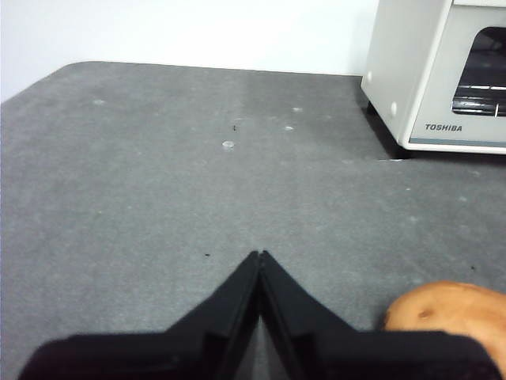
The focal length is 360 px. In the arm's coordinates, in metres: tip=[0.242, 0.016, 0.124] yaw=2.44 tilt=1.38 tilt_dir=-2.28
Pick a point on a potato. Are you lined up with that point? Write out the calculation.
Potato: at (451, 313)
Where the gripper would land if lowered straight down: below the picture
Offset right in the picture ≈ 0.108 m
Offset up in the picture ≈ 0.043 m
Picture right, in the arm's axes = (cos(yaw), sin(yaw)) = (cos(2.44), sin(2.44)) = (-0.764, 0.645)
Picture up, in the arm's axes = (-sin(yaw), cos(yaw)) = (-0.645, -0.764)
Move = offset right × picture right + offset up × picture up = 0.108 × (-0.764, 0.645) + 0.043 × (-0.645, -0.764) = (-0.110, 0.037) m
New position = tip + move = (0.242, 0.016) + (-0.110, 0.037) = (0.132, 0.053) m
Length of the move = √((-0.110)² + 0.037²) = 0.116 m
Lined up (within 0.02 m)? 0.116 ≥ 0.02, so no
